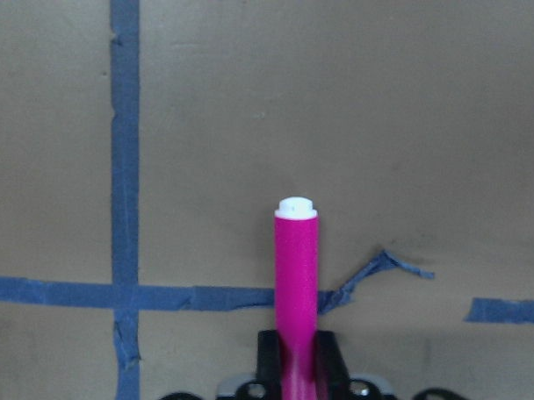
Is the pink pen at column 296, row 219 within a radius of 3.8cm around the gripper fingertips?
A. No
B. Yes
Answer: A.
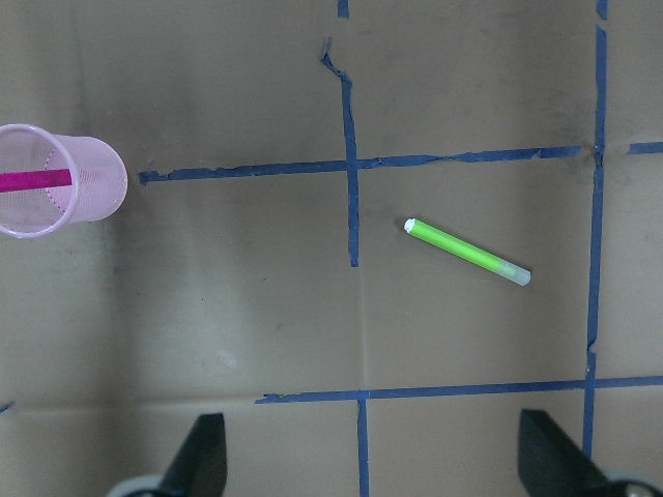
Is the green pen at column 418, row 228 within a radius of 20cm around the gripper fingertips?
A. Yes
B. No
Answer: B.
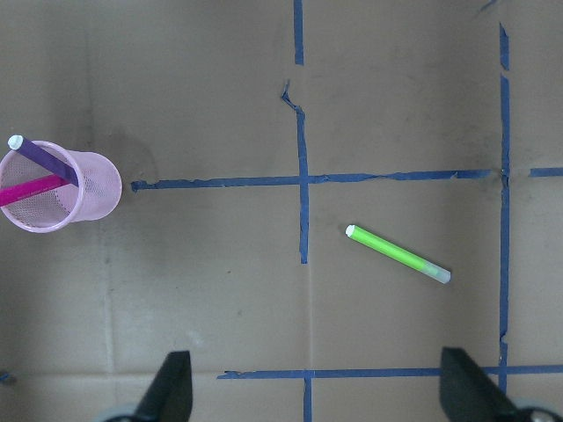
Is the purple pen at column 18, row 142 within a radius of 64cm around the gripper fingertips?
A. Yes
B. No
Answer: A.
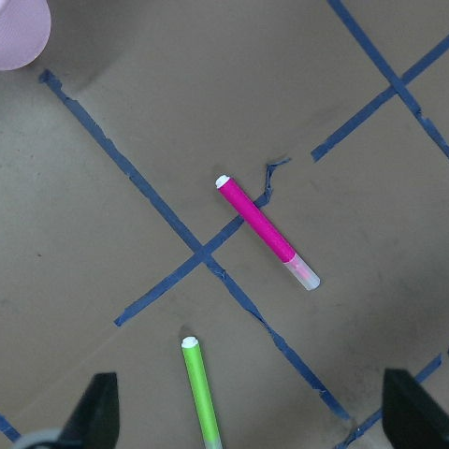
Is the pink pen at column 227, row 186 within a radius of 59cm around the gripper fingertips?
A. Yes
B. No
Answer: A.
